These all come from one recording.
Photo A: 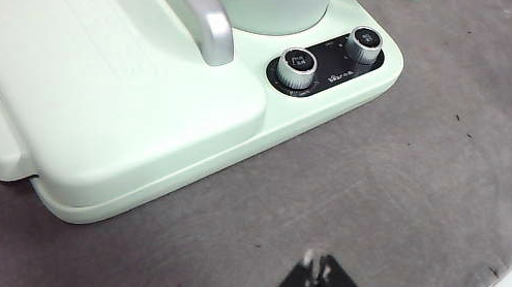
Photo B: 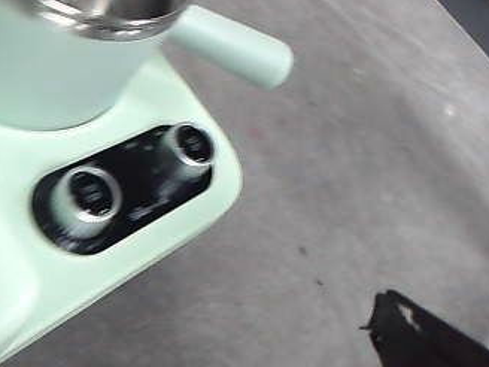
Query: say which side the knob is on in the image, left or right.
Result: left
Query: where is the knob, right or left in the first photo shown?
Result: right
